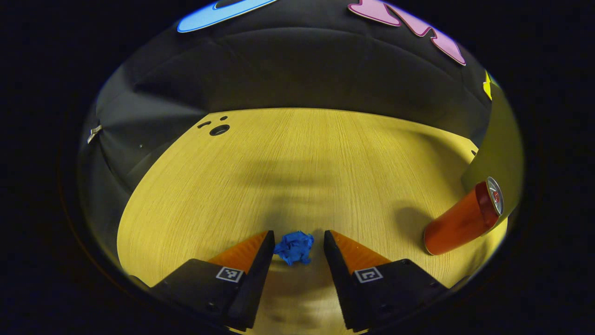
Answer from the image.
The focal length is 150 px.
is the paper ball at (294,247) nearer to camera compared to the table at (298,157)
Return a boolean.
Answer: true
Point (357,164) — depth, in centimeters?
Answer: About 23.3 cm from the camera.
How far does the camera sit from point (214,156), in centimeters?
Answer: Its depth is about 25.4 cm.
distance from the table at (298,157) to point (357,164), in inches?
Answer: I get 3.9 in.
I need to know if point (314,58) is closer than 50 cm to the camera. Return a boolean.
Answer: true
